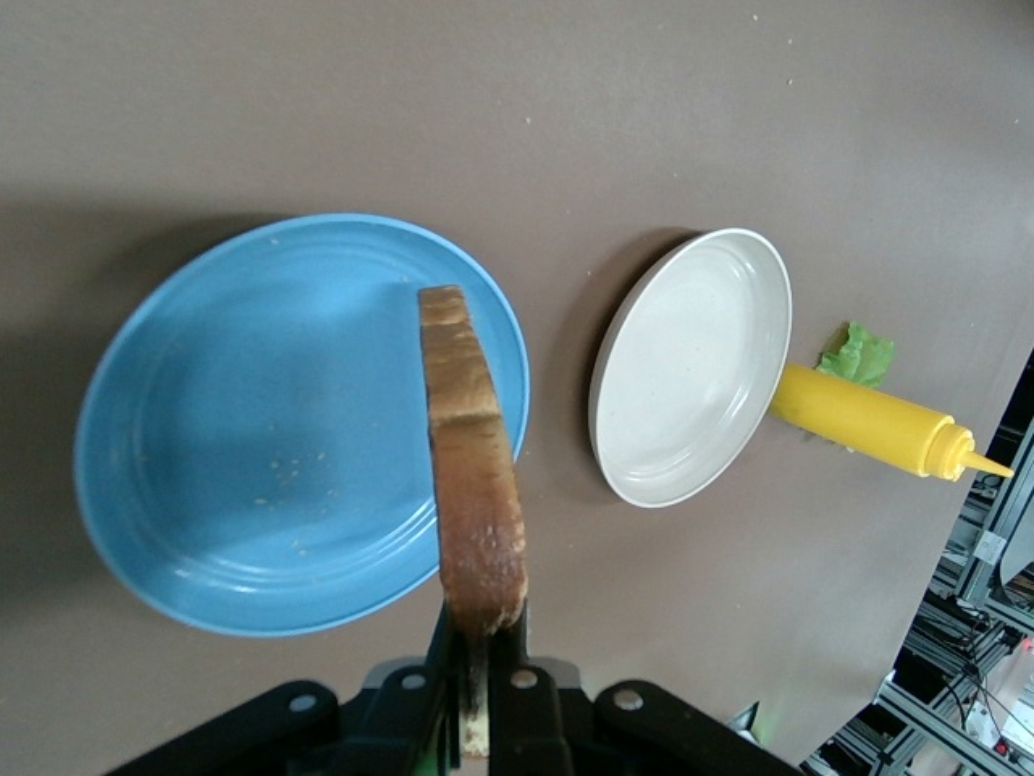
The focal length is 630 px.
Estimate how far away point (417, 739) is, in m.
0.096
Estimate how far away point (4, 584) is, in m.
0.242
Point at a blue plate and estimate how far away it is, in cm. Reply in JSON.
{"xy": [256, 489], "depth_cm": 28.1}
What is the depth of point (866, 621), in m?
1.019
